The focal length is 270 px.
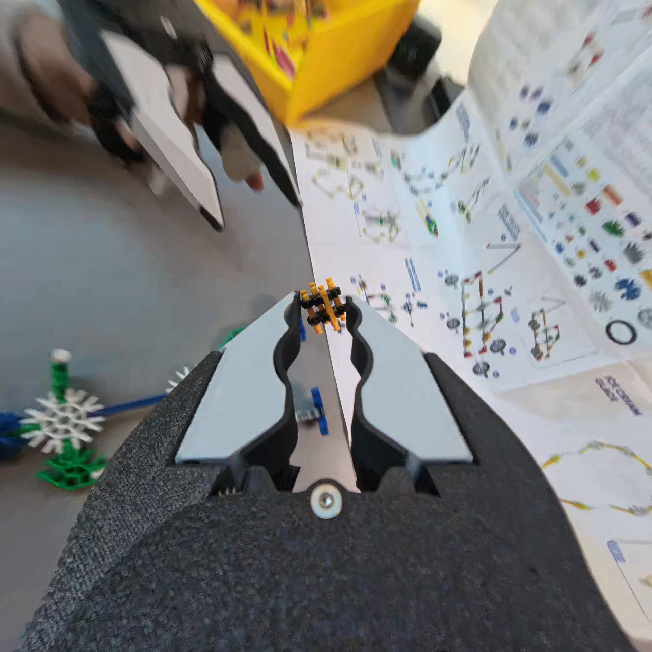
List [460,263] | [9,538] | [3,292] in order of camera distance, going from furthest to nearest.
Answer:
1. [460,263]
2. [3,292]
3. [9,538]

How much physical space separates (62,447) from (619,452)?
15.79 inches

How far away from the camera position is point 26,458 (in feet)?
0.559

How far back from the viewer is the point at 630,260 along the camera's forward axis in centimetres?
20.6

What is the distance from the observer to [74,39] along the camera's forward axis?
0.429ft

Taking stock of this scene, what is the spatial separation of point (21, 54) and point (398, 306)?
34.8 centimetres

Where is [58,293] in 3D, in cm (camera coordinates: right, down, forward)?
(-19.8, -2.4, 20.3)

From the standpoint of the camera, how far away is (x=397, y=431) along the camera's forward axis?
0.069m

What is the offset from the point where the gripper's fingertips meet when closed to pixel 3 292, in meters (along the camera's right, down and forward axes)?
(-0.226, -0.009, 0.038)

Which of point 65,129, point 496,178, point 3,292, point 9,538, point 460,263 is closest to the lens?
point 9,538

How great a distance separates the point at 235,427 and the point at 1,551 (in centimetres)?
21.0

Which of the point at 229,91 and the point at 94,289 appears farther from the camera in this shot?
the point at 94,289

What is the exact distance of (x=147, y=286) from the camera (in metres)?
0.225

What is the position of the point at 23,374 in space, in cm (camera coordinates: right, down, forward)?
(-20.1, 3.2, 18.2)

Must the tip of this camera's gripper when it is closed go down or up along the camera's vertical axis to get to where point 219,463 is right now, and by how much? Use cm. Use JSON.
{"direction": "down", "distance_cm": 4.6}

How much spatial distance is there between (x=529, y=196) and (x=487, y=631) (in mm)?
330

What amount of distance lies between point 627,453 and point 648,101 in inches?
10.08

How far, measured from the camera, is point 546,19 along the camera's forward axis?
0.238 m

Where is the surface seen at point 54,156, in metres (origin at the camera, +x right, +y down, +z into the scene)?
(-0.227, -0.142, 0.229)

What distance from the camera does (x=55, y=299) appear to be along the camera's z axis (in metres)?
0.201

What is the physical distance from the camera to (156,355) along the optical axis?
8.38 inches

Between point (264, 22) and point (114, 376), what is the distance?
47.6 centimetres

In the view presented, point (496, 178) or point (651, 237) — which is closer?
point (651, 237)

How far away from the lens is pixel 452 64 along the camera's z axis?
0.735m

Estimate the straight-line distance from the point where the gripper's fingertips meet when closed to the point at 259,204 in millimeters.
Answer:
189

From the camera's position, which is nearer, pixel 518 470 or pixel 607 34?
pixel 518 470

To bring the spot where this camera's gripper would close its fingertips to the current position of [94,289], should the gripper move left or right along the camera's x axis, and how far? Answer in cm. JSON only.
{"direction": "left", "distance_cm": 17.9}
